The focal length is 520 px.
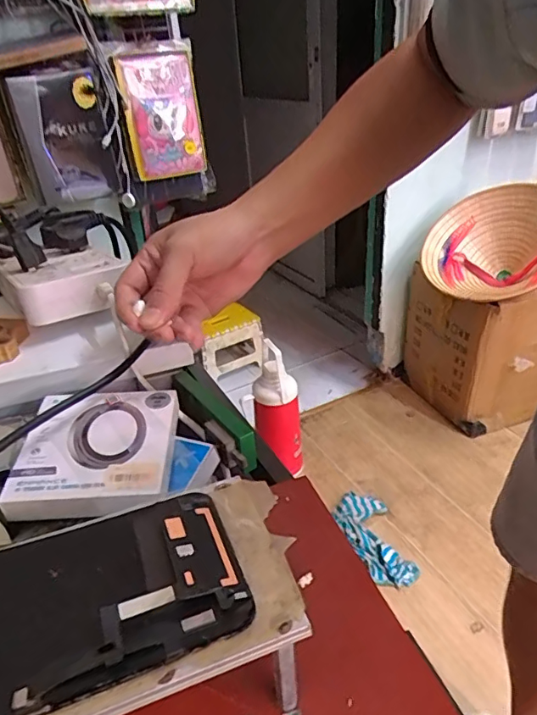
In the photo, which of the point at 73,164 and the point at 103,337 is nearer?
the point at 103,337

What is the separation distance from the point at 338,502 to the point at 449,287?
0.695 m

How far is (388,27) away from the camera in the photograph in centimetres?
131.2

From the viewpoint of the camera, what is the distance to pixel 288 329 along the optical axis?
7.517 ft

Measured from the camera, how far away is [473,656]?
1.011 metres

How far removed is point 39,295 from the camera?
0.456 m

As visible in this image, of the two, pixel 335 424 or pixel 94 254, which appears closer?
pixel 94 254

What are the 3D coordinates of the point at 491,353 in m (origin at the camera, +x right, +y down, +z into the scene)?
(0.642, -0.010, 1.463)

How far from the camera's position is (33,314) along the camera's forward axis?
45.9 cm

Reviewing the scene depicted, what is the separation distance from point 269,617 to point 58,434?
10.24 inches

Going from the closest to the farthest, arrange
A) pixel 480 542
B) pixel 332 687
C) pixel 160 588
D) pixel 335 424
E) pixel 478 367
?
pixel 160 588 → pixel 332 687 → pixel 480 542 → pixel 478 367 → pixel 335 424

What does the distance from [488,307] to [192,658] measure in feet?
4.631

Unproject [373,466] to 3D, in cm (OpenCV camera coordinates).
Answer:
(31.8, 33.0, 153.4)

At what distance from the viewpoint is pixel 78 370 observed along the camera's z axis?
443 mm

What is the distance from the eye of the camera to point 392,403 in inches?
70.77

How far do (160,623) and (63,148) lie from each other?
98.7cm

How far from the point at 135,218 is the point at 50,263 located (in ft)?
2.495

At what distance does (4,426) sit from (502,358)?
1.380 metres

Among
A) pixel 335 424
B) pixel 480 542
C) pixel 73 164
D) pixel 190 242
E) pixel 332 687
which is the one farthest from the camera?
pixel 335 424

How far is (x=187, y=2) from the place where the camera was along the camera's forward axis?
3.058ft

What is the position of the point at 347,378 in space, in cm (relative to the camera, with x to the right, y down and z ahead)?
(30.2, 8.0, 195.5)

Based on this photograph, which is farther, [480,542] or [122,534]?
[480,542]

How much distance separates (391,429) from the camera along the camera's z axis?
65.97 inches
